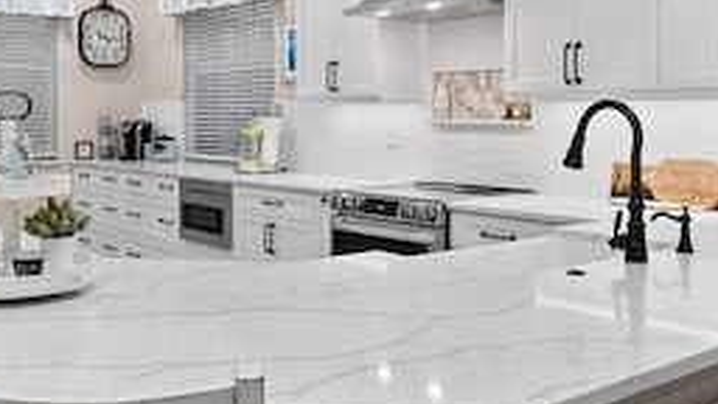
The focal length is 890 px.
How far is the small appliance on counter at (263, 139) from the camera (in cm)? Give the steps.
Edges: (261, 115), (261, 172)
Physical size ≈ 35.2 cm
Size in pixels = 172 - 115 = 57 px
Depth = focal length · physical size / size in pixels = 890 · 35.2 / 57 = 549.6 cm
